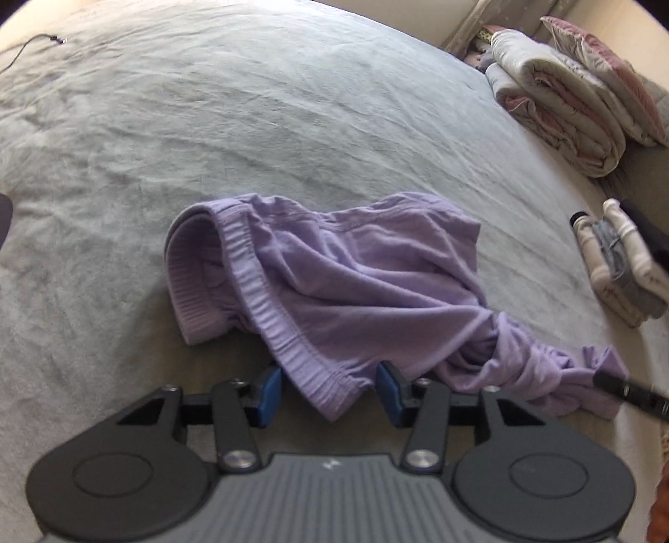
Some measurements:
please estimate depth for the bed at pixel x=251, y=125
[cm]
~26.1 centimeters

Nearer to camera: pixel x=351, y=429, or pixel x=423, y=207?
pixel x=351, y=429

Quick one: how much further out is pixel x=105, y=113 than pixel x=518, y=348? [cm]
~4.3 centimeters

Give the depth of pixel x=496, y=250 relative to the camera. [cm]
~29.4 centimeters

delta depth pixel x=585, y=308 vs pixel x=319, y=332? [cm]
~16.6 centimeters

Measure the straight-line distance from pixel x=518, y=348 to pixel x=585, y=308. [cm]
~27.9 centimeters

